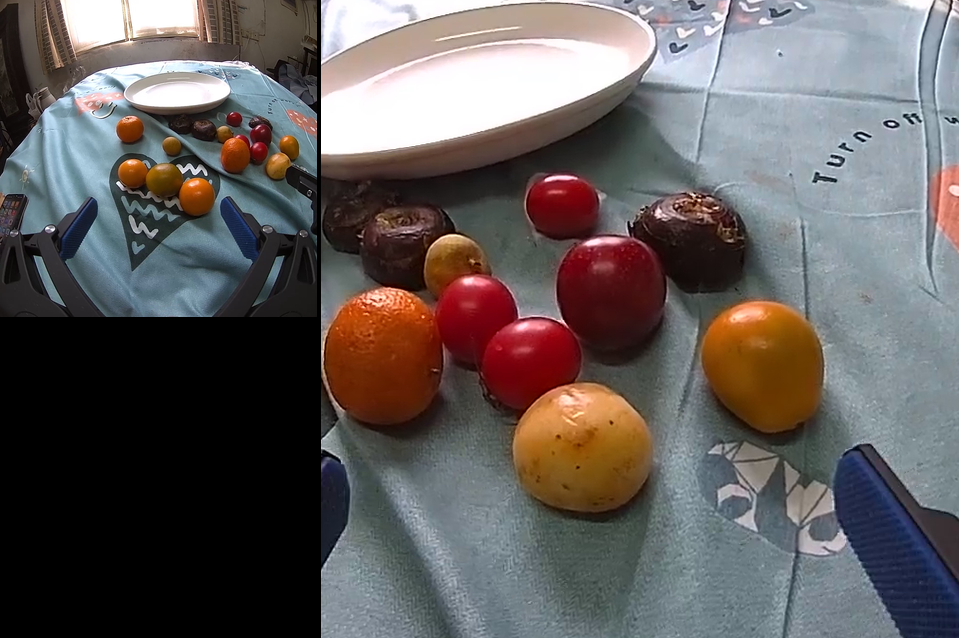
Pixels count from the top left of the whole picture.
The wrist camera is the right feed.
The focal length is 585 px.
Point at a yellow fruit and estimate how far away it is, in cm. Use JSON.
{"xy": [581, 448], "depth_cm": 14.5}
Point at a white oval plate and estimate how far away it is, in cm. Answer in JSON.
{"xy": [603, 28], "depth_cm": 39.6}
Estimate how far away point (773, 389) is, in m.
0.164
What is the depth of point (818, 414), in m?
0.173
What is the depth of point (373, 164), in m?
0.264
